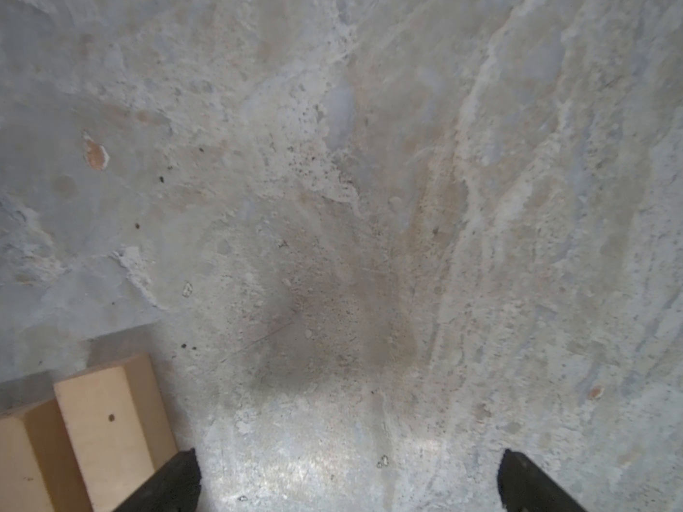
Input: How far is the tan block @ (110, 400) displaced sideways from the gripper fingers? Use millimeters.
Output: left by 78 mm
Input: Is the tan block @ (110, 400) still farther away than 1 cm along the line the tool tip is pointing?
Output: yes
